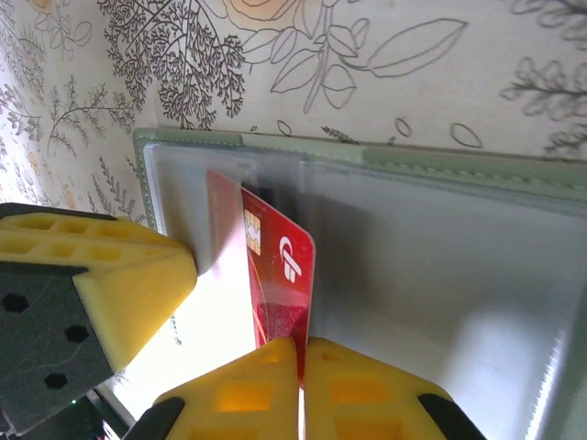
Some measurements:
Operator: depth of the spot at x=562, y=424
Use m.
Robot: Depth: 0.074 m.
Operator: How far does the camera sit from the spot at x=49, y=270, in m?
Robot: It's about 0.096 m away.
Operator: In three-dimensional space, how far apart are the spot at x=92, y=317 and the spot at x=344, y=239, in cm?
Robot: Roughly 7.5 cm in a straight line.
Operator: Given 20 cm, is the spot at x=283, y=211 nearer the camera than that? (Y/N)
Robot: Y
